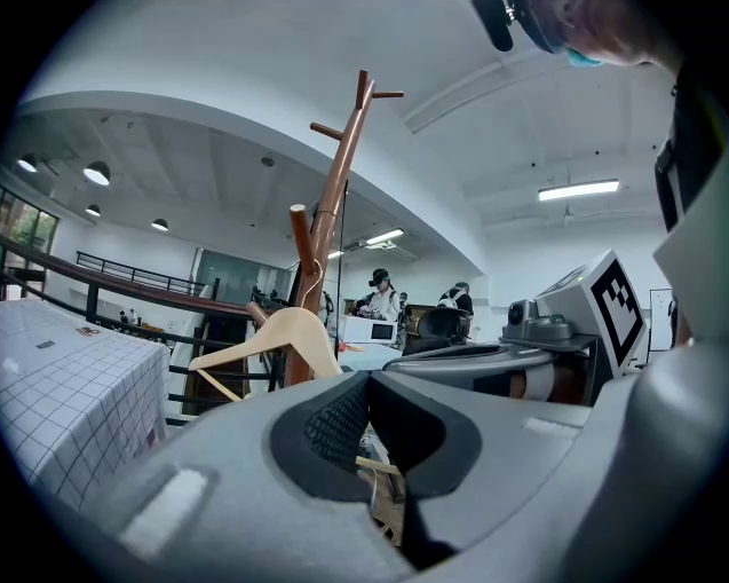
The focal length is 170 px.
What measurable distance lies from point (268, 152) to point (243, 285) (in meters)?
3.83

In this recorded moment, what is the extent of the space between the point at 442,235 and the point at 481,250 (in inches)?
64.64

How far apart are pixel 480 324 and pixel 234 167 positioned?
5714 millimetres

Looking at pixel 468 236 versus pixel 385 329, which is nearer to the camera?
pixel 385 329

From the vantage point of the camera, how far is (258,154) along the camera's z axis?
2.11 metres

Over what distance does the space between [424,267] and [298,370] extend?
14.377ft

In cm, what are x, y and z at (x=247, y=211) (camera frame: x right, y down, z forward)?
(-309.6, -211.7, 383.3)

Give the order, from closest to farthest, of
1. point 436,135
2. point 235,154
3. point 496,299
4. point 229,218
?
point 436,135 < point 235,154 < point 496,299 < point 229,218

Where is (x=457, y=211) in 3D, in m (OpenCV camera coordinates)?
(1.446, -1.252, 2.360)

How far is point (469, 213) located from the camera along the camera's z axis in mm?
2705

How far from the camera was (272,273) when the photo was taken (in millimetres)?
4995

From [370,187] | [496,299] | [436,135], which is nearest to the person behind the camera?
[370,187]

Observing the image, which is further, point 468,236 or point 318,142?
point 468,236

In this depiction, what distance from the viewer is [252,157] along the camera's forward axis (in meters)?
2.17

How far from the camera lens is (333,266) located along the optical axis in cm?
467.1

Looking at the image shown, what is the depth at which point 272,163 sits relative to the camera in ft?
6.41

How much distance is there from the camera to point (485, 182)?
224.9 centimetres

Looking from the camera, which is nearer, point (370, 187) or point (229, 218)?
point (370, 187)

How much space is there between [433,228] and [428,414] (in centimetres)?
212.0

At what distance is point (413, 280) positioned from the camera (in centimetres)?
437.8

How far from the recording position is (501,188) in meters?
2.21

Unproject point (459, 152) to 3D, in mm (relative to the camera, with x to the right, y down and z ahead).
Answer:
(1369, -2002, 1898)

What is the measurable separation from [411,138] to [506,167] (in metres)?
1.56
